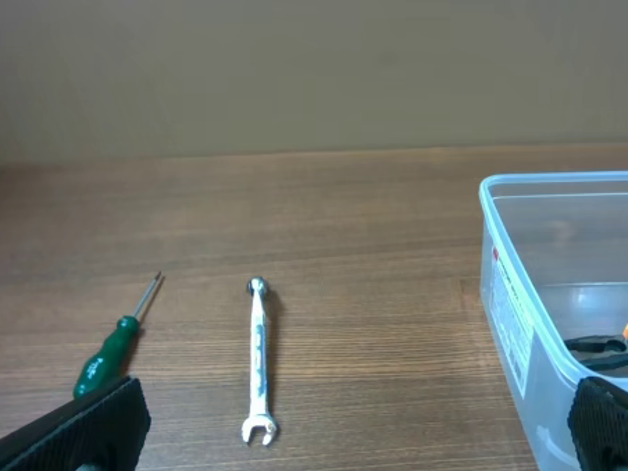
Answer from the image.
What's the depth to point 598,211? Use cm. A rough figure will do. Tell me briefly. Somewhere near 31 centimeters.
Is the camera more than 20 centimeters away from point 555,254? Yes
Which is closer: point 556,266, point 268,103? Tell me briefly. It looks like point 556,266 is nearer.
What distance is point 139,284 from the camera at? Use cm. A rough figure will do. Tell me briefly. Depth: 41 centimeters.
